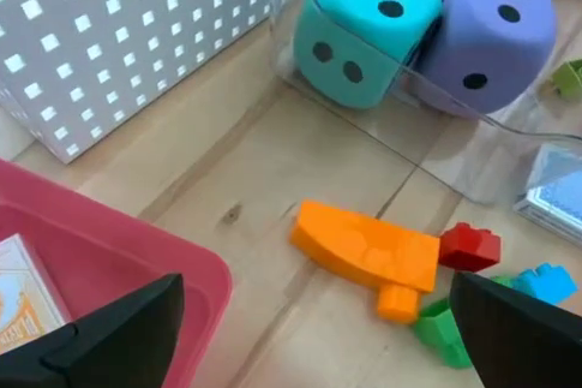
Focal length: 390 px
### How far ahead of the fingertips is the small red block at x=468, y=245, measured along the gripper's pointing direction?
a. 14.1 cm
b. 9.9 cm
a. 14.1 cm

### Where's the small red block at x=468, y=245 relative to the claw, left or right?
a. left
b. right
b. right

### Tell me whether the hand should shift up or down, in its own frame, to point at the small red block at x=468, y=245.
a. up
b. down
b. down

